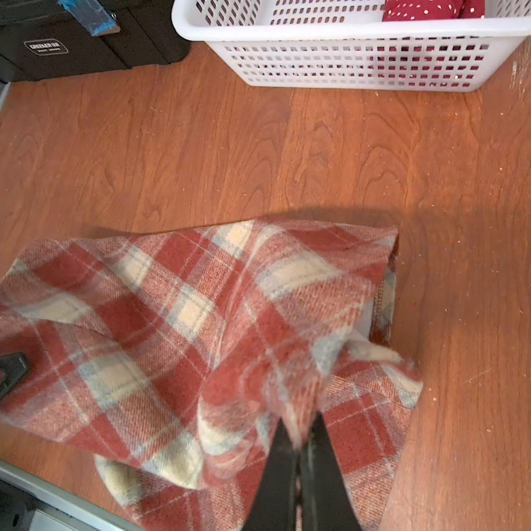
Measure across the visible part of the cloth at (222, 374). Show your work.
True size ~ 36.9 cm
Edges: (26, 377), (415, 373)
Size in the image = sqrt((415 - 26)**2 + (377 - 373)**2) = 389 px
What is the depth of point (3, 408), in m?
0.28
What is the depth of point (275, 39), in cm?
27.4
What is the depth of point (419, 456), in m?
0.26
